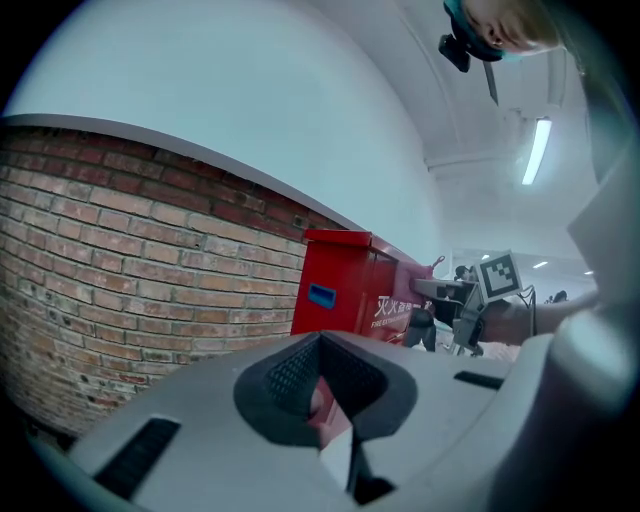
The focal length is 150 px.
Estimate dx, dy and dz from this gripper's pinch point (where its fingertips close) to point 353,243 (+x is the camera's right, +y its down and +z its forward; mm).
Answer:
(50, -77, 136)

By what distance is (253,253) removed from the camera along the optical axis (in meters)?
0.520

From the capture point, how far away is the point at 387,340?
330 millimetres

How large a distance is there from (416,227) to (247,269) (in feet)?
4.693

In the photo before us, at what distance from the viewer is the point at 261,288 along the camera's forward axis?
1.806 ft

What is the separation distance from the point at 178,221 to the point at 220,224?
0.133 m

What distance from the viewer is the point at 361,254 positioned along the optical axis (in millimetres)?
248

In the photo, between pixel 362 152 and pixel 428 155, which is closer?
pixel 362 152

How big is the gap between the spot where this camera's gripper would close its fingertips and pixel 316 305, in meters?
0.201

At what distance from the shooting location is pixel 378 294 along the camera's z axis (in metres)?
0.267

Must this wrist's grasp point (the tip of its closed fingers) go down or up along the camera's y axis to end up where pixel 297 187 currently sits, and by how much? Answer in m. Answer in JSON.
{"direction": "up", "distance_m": 0.276}

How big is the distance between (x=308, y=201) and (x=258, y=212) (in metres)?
0.186

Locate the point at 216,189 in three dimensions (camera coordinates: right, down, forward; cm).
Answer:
(-33.1, -22.2, 41.4)

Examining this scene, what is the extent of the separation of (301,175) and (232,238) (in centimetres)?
31.1

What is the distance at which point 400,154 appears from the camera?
97.1 centimetres

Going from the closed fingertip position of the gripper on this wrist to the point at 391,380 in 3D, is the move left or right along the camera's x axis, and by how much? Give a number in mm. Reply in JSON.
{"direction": "right", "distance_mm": 23}

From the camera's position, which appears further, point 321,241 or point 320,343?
point 321,241

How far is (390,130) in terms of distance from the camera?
860mm

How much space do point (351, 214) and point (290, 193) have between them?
11.08 inches

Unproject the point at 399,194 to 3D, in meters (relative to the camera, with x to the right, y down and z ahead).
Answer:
(0.579, -0.451, 0.959)

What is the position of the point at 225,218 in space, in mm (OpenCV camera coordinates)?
(-306, -129, 445)

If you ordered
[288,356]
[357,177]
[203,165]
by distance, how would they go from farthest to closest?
[357,177], [203,165], [288,356]

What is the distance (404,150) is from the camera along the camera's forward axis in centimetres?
103.1

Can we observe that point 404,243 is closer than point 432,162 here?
Yes

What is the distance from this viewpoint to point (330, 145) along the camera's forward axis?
1.695 feet

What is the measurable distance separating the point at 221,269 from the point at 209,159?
0.340 meters

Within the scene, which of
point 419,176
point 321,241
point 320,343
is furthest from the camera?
point 419,176
